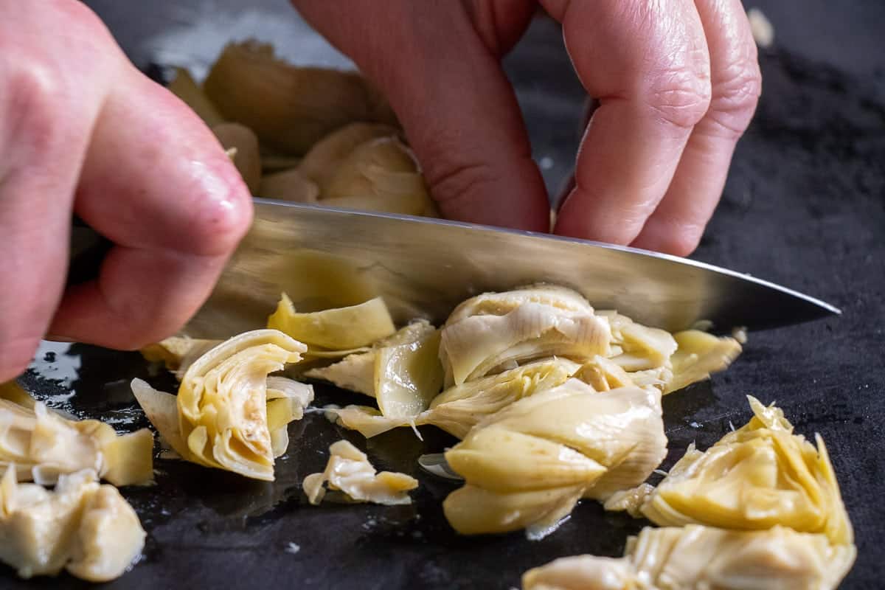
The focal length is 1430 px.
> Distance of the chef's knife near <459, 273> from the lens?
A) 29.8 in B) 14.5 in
B)
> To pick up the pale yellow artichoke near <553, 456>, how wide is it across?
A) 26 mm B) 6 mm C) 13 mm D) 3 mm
A)
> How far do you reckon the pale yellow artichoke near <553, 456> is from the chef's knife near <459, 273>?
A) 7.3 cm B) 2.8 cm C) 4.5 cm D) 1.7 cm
A)
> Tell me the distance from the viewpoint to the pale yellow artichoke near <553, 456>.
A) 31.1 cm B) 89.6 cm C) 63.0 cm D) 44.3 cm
A)
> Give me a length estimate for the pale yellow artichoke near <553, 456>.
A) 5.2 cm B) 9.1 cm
A)
